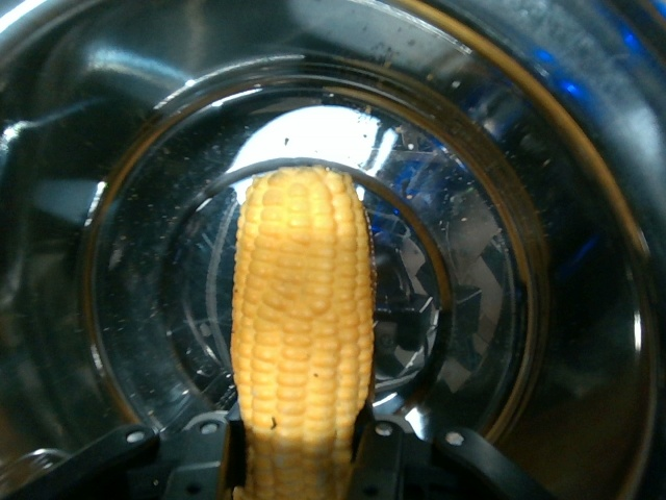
At which pixel can you see the corn, and how far away, in millimetres?
Answer:
302,332, 115 mm
